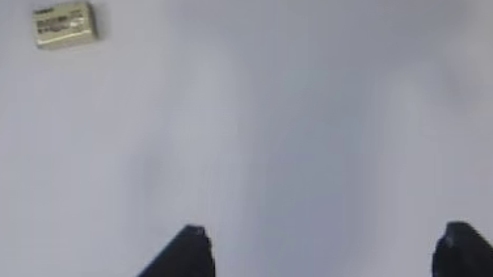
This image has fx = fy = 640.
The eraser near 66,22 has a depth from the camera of 0.369m.
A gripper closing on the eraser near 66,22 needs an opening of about 0.035m.
